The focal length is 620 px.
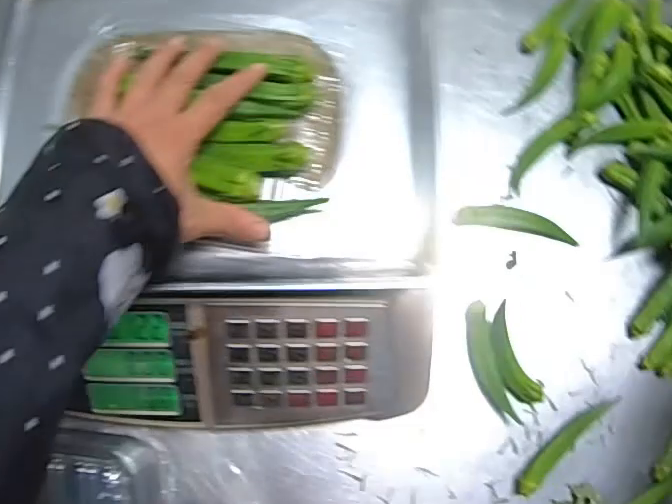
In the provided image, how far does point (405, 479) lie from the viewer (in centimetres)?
49.0

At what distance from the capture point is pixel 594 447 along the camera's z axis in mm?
503

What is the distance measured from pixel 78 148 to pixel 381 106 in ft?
0.69

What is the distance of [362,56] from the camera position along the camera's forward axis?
42.6cm

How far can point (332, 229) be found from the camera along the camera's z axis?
15.89 inches

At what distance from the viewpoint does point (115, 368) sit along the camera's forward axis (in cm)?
44.3

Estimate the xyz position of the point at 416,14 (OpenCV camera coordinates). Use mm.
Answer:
(54, -174, 425)

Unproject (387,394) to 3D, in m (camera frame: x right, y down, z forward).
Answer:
(0.038, 0.108, 0.459)

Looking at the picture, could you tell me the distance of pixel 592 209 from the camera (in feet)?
1.79

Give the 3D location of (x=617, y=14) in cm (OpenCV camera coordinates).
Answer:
(28.5, -25.0, 55.7)

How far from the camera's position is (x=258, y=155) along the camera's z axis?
1.253ft

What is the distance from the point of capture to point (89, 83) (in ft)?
1.26

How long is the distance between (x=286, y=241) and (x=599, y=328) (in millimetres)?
310

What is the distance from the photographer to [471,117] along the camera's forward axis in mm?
549
